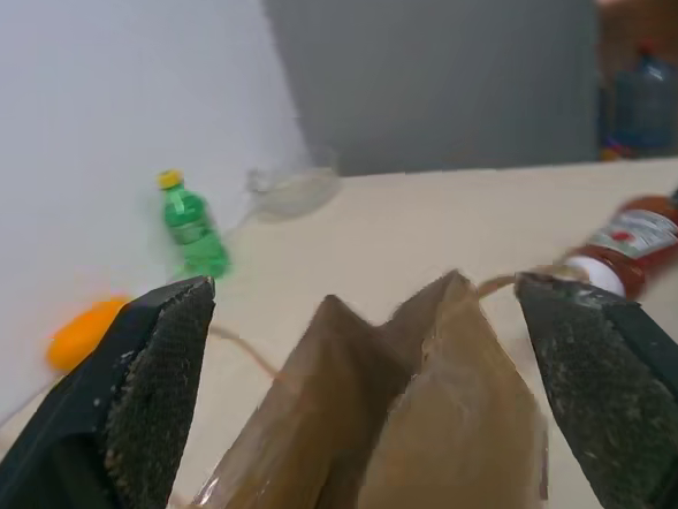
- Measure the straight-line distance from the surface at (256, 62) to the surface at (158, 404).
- 84.1 cm
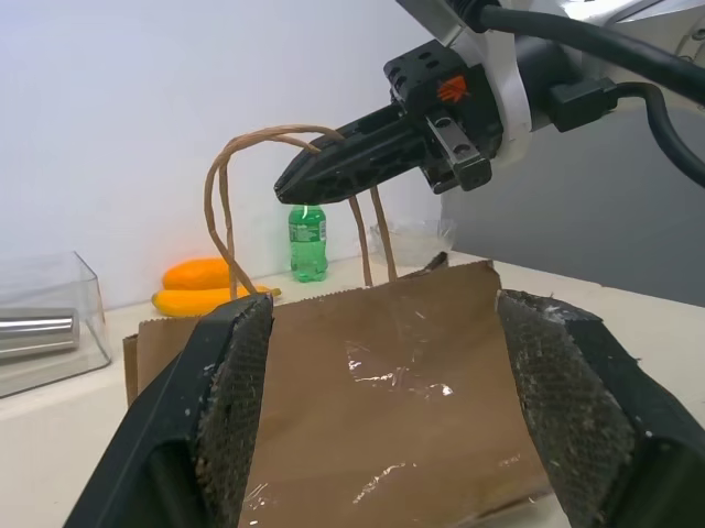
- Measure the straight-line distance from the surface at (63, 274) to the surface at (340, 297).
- 52.2 cm
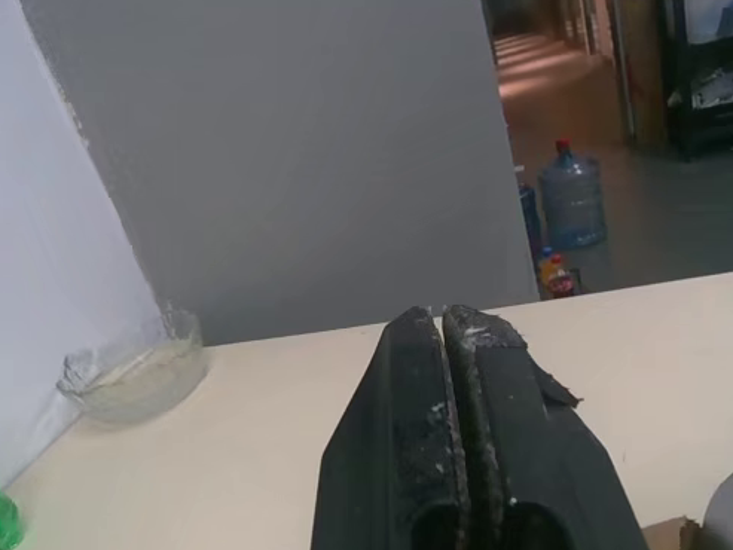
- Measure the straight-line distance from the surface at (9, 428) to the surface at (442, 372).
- 68.6 cm
